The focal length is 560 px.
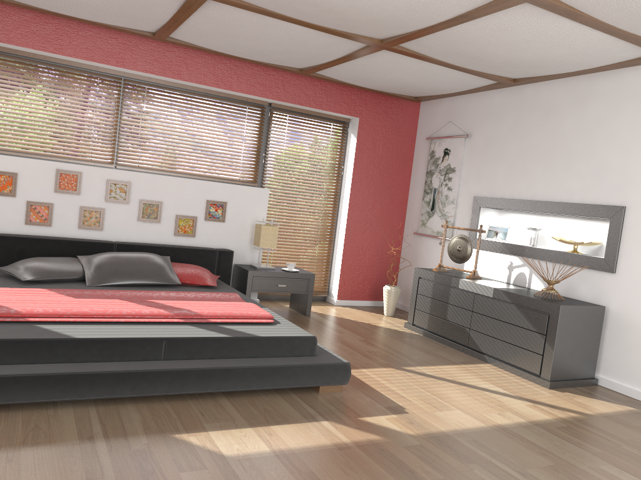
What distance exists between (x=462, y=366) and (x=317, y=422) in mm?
1815

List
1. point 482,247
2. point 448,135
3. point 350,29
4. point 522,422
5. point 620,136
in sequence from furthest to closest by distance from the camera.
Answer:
point 448,135 → point 482,247 → point 620,136 → point 350,29 → point 522,422

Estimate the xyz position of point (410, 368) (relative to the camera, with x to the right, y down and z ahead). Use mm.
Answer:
(662, 942, 4063)

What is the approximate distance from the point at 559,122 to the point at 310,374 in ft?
10.3

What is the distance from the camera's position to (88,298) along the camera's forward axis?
3566 mm

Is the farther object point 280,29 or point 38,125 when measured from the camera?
point 38,125

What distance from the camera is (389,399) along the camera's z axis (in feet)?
10.9

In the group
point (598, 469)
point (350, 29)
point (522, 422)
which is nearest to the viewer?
point (598, 469)

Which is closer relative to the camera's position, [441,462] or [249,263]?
[441,462]

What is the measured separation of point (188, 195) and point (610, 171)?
11.8 ft

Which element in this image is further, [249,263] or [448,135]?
[448,135]

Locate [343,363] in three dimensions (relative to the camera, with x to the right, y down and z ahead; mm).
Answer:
(137, 742, 3334)

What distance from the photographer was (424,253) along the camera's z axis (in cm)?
619

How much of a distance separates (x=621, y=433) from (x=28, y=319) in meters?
3.39

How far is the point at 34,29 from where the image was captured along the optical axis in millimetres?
4587

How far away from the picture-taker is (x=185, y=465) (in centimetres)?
225

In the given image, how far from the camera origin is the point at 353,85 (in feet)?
18.8

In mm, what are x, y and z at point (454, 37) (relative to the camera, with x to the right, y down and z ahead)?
(918, -1384, 3794)

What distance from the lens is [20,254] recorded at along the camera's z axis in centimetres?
448

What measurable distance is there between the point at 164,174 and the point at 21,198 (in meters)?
1.29

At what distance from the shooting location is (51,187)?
469cm

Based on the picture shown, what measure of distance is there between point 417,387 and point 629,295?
1791mm

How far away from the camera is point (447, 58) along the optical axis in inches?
170
